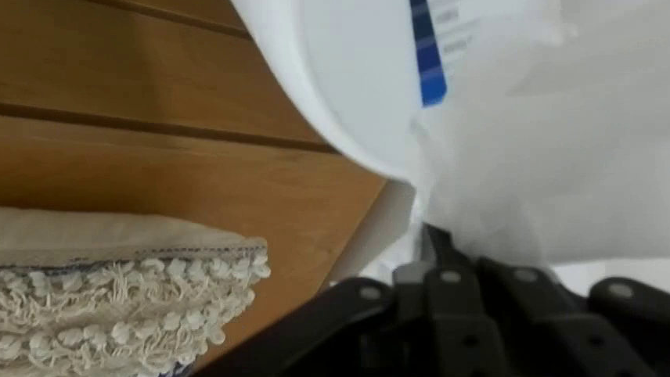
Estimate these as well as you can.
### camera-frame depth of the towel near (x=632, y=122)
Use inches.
around 6.4 inches

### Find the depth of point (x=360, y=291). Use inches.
around 4.7 inches

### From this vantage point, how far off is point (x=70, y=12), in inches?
around 23.2 inches

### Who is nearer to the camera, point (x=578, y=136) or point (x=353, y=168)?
point (x=578, y=136)

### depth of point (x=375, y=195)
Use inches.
around 25.2 inches

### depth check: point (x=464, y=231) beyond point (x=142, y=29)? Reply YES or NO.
NO

